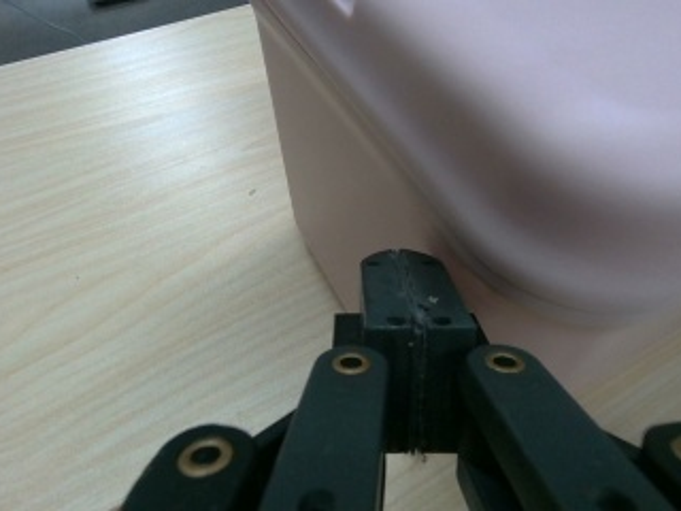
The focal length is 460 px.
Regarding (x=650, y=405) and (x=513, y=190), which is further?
(x=650, y=405)

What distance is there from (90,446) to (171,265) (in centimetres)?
8.7

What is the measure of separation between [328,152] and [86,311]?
147 millimetres

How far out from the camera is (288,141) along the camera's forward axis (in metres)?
0.19

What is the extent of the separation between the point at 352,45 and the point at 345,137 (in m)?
0.03

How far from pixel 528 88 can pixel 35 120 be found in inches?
12.96

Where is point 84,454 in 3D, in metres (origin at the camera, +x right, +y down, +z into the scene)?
(-0.100, 0.078, 0.183)

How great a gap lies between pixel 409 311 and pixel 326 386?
2.4cm

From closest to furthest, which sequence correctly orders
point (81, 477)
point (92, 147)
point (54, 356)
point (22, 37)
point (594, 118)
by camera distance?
point (594, 118) < point (81, 477) < point (54, 356) < point (92, 147) < point (22, 37)

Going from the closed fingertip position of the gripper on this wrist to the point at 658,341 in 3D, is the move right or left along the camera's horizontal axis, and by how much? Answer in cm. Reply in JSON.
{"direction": "right", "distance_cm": 13.1}

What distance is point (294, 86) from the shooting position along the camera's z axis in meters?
0.15

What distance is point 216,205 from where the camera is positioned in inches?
10.11

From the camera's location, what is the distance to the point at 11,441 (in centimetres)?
18.7

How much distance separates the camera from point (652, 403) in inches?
7.39

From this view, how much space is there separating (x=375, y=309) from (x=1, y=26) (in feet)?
6.70

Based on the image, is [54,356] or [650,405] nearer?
[650,405]

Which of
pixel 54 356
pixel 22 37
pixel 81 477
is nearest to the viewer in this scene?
pixel 81 477

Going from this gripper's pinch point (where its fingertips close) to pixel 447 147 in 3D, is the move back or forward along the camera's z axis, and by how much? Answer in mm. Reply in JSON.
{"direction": "back", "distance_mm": 33}

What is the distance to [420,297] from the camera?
8.8 cm

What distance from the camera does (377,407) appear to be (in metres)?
0.06

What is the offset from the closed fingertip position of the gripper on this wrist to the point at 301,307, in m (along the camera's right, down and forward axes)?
(-0.033, 0.017, 0.106)

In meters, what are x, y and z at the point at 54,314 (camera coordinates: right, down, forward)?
(-0.133, 0.027, 0.219)

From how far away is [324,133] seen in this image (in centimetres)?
14.4

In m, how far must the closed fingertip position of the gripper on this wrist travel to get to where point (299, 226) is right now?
0.13

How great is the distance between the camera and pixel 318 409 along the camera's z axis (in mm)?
62

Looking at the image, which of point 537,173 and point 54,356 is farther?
point 54,356

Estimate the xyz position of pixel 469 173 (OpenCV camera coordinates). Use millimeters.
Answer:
(22, -14, 78)
